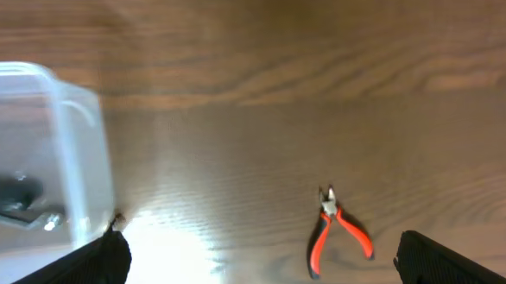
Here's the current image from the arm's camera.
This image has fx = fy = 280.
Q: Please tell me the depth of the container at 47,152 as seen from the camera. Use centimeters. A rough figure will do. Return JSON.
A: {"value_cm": 28}
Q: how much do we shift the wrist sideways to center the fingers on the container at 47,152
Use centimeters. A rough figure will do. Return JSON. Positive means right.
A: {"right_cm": -22}
